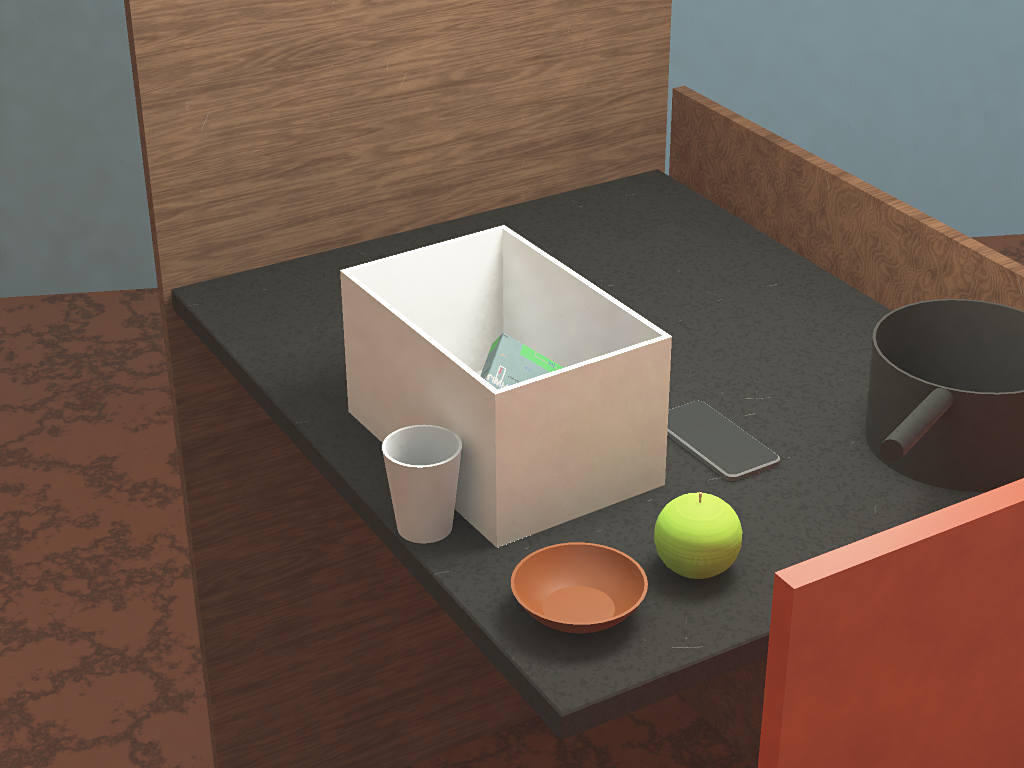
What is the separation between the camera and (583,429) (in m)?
1.69

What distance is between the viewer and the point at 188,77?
6.738 ft

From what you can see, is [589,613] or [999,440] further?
[999,440]

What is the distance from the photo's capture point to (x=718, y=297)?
213.8 cm

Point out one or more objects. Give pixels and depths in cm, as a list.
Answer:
- cup [423,480]: 165.2 cm
- phone [718,442]: 183.9 cm

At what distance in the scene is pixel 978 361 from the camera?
1.91m

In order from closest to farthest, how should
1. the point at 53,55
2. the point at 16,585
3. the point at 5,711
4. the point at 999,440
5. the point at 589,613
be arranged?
the point at 589,613 < the point at 999,440 < the point at 5,711 < the point at 16,585 < the point at 53,55

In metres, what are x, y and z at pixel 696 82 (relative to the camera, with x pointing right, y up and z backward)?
(0.424, 0.693, -4.075)

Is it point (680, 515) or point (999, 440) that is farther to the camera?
point (999, 440)

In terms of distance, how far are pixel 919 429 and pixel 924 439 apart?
0.14 metres

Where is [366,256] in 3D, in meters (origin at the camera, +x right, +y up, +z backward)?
(-0.184, 0.161, -2.240)

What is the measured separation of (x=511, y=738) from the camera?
2800 mm

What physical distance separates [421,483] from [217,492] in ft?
2.44

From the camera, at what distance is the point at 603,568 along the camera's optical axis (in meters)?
1.63

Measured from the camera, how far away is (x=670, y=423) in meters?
1.87

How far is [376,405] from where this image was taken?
1.84m

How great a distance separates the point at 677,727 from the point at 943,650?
1.64m

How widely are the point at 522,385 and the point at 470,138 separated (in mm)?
745
